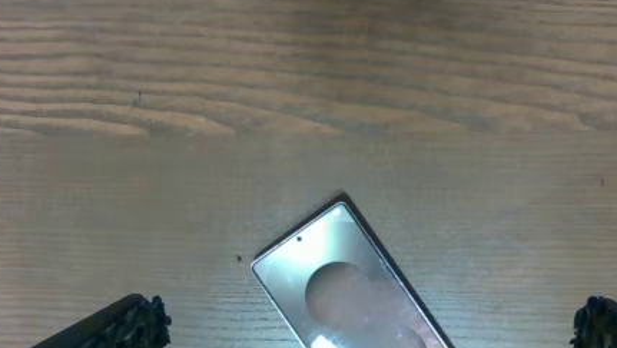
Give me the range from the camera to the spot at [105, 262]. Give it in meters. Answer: It's about 0.336 meters away.
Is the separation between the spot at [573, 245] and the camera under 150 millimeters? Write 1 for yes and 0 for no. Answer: 0
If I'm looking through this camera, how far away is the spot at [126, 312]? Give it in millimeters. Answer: Somewhere near 96 millimeters.
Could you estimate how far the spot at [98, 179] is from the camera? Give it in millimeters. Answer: It's about 338 millimeters away.
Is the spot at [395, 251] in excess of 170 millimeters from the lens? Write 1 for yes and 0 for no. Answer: 1
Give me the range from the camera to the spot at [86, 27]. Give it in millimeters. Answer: 342 millimeters from the camera.
